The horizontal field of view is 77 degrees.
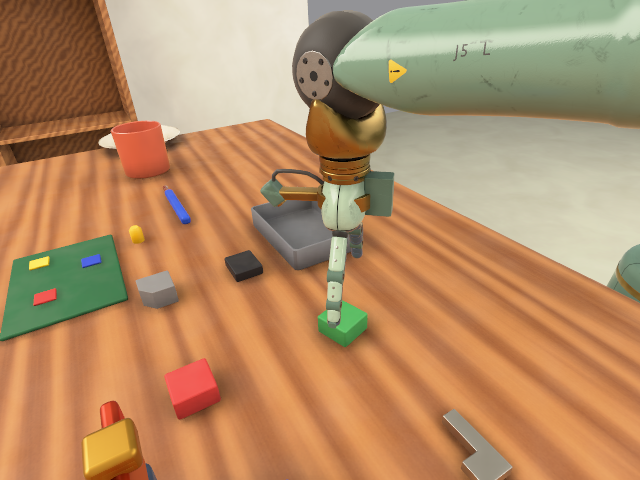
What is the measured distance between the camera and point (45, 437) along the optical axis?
1.004 ft

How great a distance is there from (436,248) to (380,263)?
0.263ft

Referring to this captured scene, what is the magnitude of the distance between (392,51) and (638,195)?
2.911 meters

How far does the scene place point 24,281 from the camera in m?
0.478

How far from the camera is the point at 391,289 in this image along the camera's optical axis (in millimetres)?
442

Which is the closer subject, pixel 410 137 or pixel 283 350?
pixel 283 350

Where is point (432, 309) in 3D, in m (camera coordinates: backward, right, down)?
(-0.411, 0.115, 0.071)

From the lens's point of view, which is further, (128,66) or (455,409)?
(128,66)

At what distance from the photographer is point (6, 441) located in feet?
1.000

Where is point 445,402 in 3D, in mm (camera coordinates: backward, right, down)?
(-317, 99, 129)

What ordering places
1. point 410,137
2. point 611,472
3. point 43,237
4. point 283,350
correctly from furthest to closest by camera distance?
point 410,137 → point 43,237 → point 283,350 → point 611,472

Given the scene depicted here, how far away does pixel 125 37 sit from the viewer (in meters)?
2.432

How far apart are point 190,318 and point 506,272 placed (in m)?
0.354

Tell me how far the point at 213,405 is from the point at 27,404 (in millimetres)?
157

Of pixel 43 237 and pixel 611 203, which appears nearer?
pixel 43 237

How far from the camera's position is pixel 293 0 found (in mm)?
2826

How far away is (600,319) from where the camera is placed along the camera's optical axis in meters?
0.388

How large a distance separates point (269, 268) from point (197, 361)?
16.9cm

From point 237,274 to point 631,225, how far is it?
2.416 m

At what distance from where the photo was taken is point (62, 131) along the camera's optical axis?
188.9 centimetres

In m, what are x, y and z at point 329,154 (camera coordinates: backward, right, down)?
(-0.269, 0.006, -0.057)

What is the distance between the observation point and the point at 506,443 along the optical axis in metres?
0.286

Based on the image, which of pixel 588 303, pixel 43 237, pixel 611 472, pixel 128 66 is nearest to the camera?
pixel 611 472
